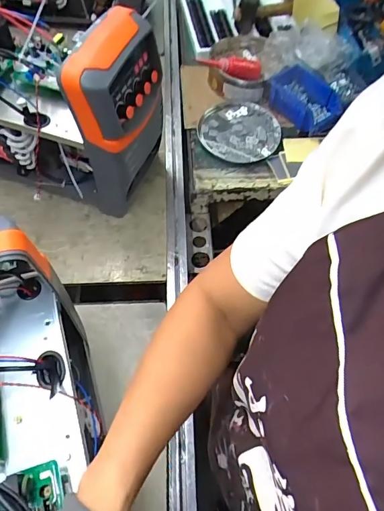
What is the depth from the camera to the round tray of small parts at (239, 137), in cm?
97.4
